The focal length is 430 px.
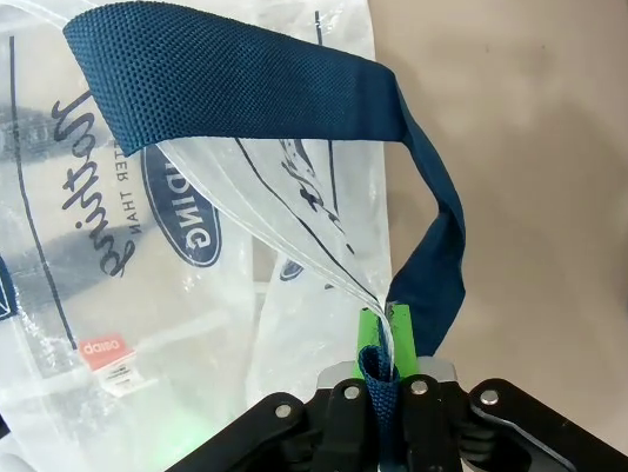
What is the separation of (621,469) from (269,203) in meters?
0.12

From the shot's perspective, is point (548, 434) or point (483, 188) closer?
point (548, 434)

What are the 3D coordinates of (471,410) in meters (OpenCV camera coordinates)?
(0.037, 0.041, 0.092)

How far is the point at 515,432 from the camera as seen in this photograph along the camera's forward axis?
3.27 inches

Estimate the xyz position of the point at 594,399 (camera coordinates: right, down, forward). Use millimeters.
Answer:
(211, 121, 257)

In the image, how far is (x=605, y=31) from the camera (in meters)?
0.21

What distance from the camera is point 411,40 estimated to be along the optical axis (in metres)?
0.28

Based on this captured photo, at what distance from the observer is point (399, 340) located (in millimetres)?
120

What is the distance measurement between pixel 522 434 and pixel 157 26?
126 millimetres

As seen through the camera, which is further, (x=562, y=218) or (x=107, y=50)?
(x=562, y=218)

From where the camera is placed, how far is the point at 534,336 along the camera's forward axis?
274 mm

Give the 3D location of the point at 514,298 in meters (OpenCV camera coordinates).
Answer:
(0.141, 0.043, 0.277)

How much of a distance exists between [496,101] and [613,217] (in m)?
0.11

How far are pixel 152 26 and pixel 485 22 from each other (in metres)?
0.24

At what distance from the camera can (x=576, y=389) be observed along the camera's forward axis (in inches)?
10.37

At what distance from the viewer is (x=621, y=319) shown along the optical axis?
242 mm

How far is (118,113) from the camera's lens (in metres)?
0.09

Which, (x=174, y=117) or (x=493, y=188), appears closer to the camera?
(x=174, y=117)

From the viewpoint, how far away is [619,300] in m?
0.24

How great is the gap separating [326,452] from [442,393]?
0.120 feet

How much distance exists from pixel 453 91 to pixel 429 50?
3.4 cm
